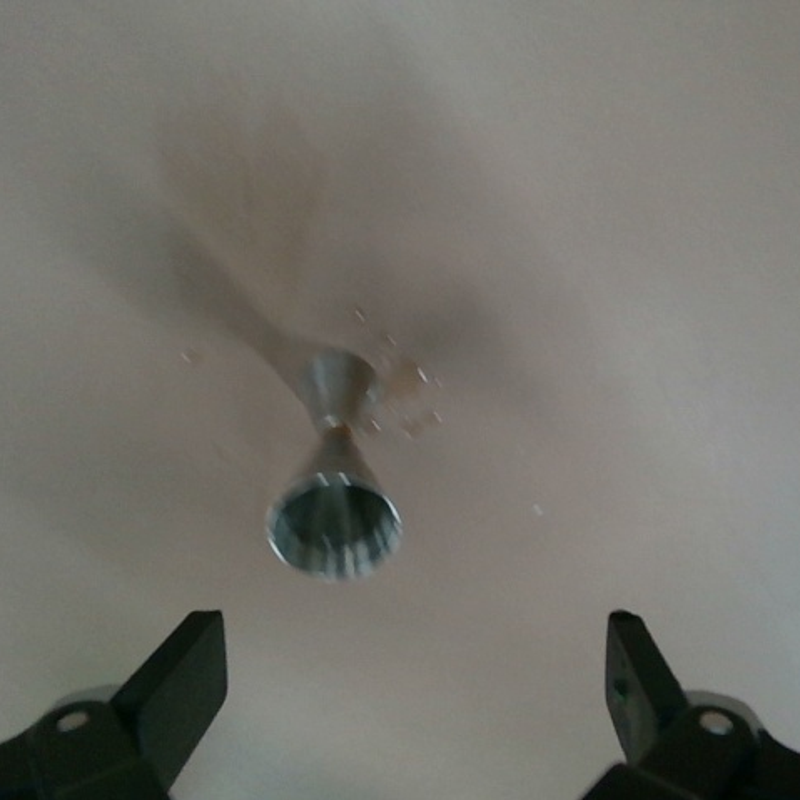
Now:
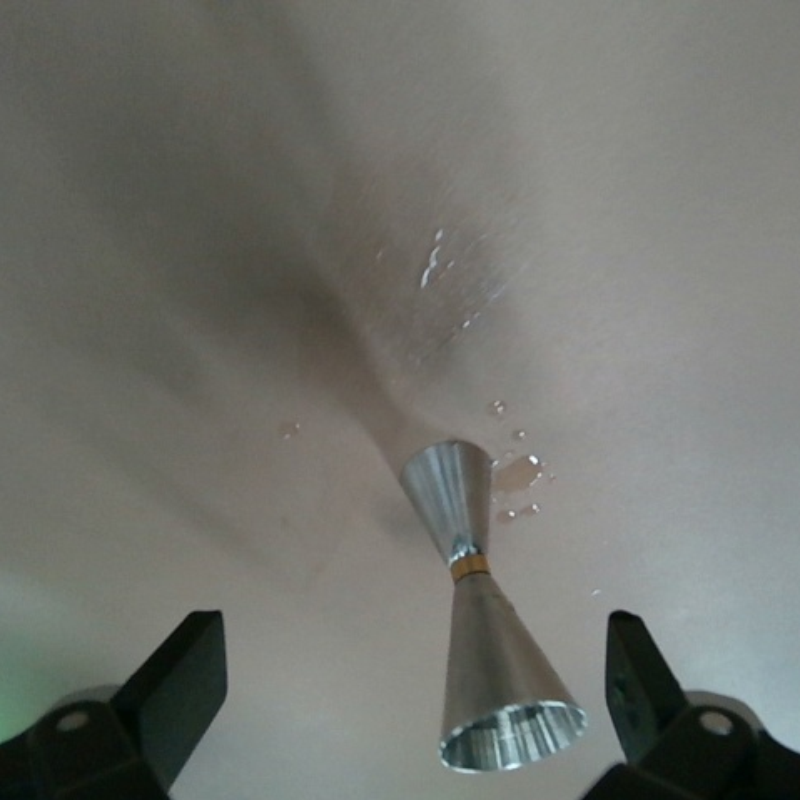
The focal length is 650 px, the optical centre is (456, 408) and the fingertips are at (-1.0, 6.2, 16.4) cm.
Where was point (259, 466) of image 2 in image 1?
[180, 396]
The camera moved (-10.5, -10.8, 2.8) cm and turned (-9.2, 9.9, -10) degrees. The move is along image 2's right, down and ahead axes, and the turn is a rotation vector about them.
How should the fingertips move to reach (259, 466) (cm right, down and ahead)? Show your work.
Same point in image 1: (180, 396)
Lens distortion: small
Without the rotation = (180, 396) rotated by (9.2, -9.9, 10) degrees = (44, 220)
Disparity in y = 220 − 466 = -246 px
Pixels from centre = 220 − 408 = -188 px
Depth = (focal length × move down − pixels from centre × move ahead) / disparity = (650 × (-10.8) − (-188) × 2.8) / (-246) = (-7020 − (-526.4)) / (-246) = -6493.6 / (-246) = 26.4 cm
Right of the camera = (x − centre x) × depth / focal length = (259 − 456) × 26.4 / 650 = -8.0 cm
Down from the camera = (y − centre y) × depth / focal length = (466 − 408) × 26.4 / 650 = 2.4 cm
Offset = (right, down, depth) − fingertips = (-8.0, 2.4, 26.4) − (-1.0, 6.2, 16.4) = (-7.0, -3.8, 10.0) cm
Between the fingers? no
